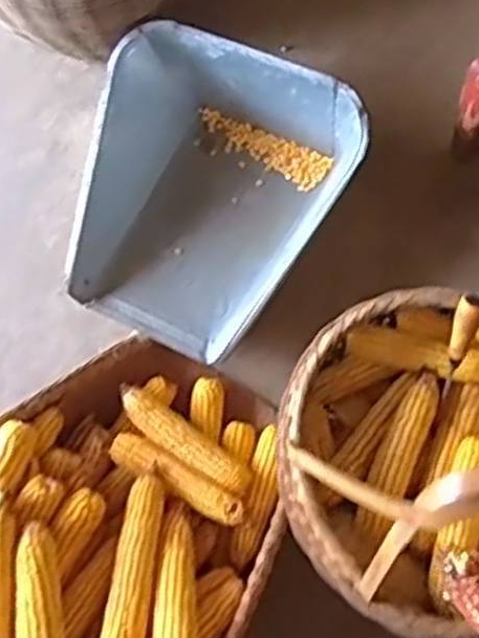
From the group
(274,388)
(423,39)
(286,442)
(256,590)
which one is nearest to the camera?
(286,442)

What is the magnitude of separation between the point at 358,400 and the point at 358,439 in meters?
0.094

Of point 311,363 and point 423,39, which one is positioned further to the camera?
point 423,39

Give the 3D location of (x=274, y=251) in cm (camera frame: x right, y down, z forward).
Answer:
(6.0, -11.6, 126.4)

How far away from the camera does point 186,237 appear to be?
1277 millimetres

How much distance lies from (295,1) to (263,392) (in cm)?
73.1

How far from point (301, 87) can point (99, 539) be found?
704mm

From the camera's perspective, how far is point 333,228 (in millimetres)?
1221

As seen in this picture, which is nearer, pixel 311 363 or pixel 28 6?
pixel 311 363

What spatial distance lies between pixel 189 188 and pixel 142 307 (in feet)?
0.748

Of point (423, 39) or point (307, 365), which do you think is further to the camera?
point (423, 39)

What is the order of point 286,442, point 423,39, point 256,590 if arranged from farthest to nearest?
point 423,39, point 256,590, point 286,442

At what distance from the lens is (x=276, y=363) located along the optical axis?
4.114ft

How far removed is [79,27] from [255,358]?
59.2cm

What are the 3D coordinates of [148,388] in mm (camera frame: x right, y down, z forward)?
(-130, 93, 1176)

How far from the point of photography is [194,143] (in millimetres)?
1318

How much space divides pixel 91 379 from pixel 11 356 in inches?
8.65

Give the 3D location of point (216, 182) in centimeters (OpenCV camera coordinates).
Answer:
(-4.0, -24.4, 132.3)

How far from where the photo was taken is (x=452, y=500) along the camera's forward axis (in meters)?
0.615

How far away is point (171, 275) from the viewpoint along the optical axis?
1254mm

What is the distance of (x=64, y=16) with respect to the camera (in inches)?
43.22

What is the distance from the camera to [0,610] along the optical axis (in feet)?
3.245

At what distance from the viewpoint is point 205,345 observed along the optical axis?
1.194 metres
